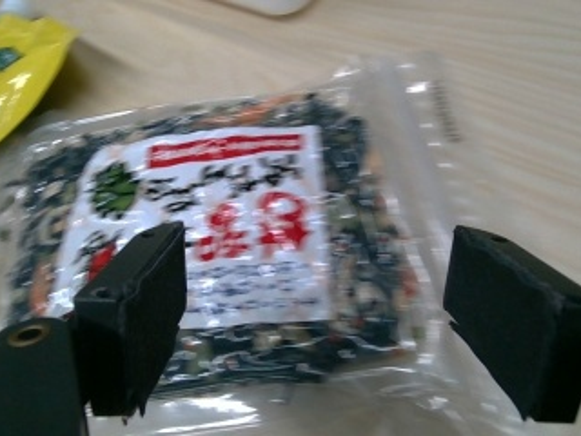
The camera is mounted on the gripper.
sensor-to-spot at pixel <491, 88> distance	210 mm
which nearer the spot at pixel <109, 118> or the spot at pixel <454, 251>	the spot at pixel <454, 251>
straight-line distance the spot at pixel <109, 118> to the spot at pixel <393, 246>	181 mm
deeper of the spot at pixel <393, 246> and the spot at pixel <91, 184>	the spot at pixel <91, 184>
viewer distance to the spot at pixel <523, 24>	232 mm
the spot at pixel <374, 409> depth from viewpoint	141 mm
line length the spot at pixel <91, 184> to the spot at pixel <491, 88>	211 mm
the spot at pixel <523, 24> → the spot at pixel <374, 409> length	228 mm
